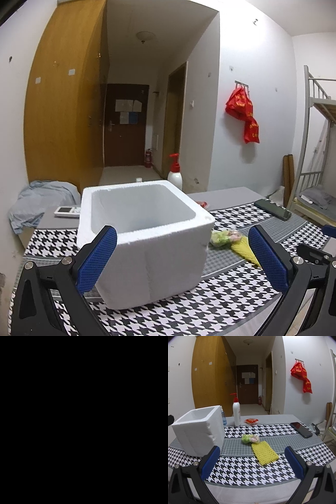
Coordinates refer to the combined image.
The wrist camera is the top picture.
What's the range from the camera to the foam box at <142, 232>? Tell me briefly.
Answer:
Depth: 17 cm.
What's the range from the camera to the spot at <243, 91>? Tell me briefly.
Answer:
Depth: 137 cm.
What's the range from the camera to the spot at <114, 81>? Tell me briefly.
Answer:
Depth: 332 cm.
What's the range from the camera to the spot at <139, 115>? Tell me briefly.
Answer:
Depth: 375 cm.
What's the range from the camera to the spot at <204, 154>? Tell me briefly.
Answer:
Depth: 167 cm.
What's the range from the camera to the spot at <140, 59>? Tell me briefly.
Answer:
Depth: 302 cm.
